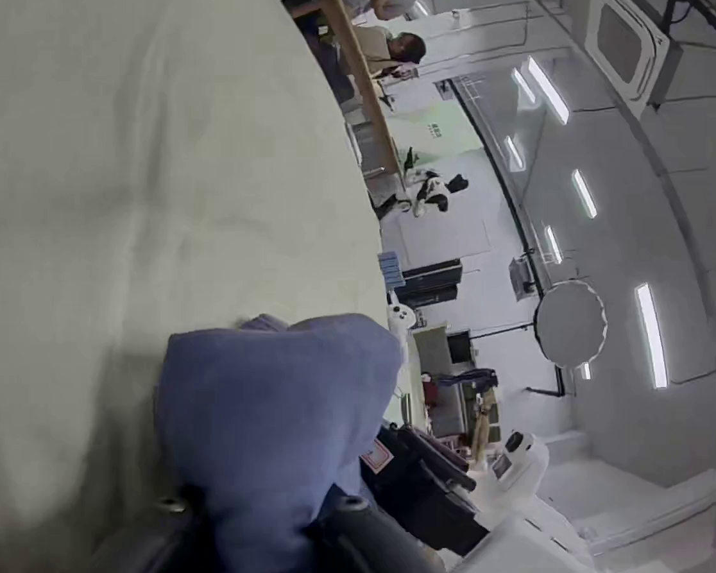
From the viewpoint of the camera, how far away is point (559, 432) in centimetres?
603.5

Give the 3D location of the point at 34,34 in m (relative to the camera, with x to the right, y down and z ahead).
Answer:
(-0.089, -0.083, 0.063)

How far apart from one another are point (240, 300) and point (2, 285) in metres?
0.113

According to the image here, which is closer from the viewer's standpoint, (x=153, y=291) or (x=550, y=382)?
(x=153, y=291)

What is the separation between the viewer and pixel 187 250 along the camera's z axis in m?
0.128

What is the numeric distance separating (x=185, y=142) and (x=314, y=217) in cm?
20.5

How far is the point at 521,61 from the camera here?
20.408 feet

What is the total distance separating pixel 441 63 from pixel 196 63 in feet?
24.452

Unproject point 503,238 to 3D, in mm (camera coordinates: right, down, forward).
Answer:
(2693, -896, 6496)

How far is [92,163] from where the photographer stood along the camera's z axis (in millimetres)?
85

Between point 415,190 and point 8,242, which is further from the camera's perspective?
point 415,190

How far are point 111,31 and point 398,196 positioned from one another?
4.410 metres

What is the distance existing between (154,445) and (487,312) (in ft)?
21.715

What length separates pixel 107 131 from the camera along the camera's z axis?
0.306 ft

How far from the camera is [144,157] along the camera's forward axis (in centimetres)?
11.1

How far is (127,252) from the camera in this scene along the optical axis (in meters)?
0.095

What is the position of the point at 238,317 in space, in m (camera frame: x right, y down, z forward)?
(-0.054, 0.014, 0.158)

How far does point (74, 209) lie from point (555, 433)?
759.7 cm

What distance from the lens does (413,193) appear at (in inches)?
169.54

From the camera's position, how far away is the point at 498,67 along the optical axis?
20.745 feet

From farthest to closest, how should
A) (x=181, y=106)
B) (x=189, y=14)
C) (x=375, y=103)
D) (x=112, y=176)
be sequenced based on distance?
(x=375, y=103)
(x=189, y=14)
(x=181, y=106)
(x=112, y=176)

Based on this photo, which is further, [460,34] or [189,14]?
[460,34]

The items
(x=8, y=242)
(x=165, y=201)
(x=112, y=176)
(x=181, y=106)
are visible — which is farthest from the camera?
(x=181, y=106)
